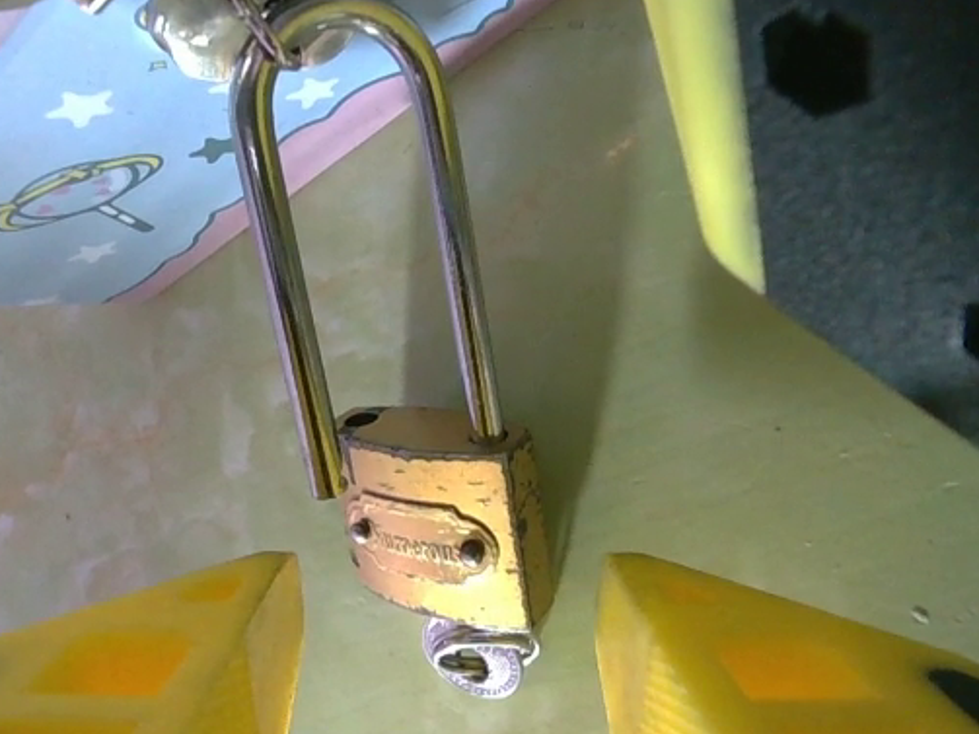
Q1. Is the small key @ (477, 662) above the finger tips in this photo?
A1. No.

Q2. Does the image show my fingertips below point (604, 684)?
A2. No.

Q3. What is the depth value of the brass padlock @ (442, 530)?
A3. Maybe 3.7 in.

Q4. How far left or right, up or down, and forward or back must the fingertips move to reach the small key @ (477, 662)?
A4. Travel 0.2 in to the right, 0.9 in down and 0.0 in forward.

